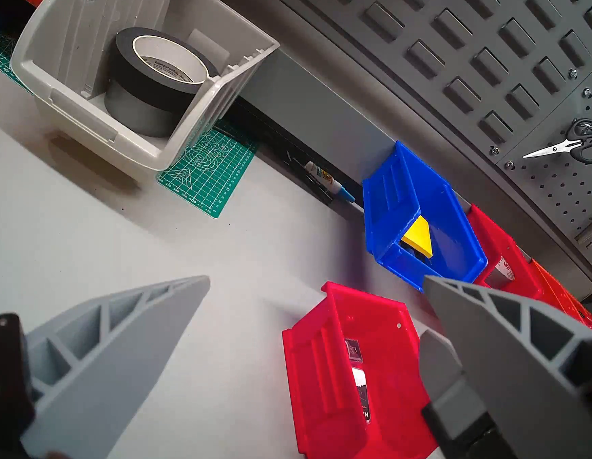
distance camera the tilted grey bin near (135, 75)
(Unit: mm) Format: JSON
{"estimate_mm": 269}
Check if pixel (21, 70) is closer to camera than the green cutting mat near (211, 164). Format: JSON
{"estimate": true}
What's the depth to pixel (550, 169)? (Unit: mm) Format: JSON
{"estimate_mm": 450}
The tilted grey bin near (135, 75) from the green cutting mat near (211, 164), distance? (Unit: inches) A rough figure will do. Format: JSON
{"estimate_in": 6}
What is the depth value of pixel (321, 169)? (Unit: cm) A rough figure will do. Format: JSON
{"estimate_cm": 57}
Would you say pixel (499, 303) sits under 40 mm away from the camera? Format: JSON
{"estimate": false}
